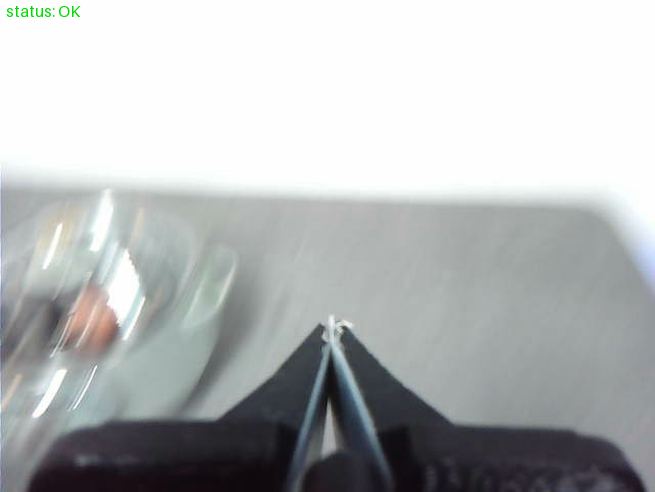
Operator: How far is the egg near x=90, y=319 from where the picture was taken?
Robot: 53.3cm
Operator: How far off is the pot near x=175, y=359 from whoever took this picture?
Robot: 46.7cm
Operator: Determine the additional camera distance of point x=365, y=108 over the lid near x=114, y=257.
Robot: 22.4cm
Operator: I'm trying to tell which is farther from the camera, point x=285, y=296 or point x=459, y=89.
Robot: point x=459, y=89
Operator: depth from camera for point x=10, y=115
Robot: 87.3cm
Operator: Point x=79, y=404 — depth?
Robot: 41.8cm
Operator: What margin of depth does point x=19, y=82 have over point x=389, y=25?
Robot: 13.9cm
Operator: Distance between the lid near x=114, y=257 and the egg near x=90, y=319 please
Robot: 7.6cm
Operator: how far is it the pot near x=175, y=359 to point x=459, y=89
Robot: 58.0cm
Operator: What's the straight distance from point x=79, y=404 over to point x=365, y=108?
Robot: 59.3cm
